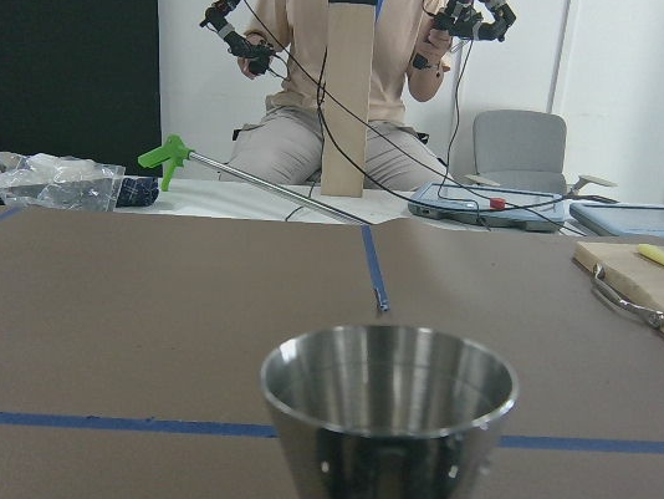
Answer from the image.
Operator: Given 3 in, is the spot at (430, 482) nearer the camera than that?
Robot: No
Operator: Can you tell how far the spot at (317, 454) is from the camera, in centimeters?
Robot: 17.4 cm
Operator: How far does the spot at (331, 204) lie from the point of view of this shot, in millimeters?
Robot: 1213 mm
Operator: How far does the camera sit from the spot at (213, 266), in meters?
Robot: 0.523 m
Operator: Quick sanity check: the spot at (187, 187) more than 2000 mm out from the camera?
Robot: No
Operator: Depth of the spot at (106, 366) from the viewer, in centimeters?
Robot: 35.0 cm
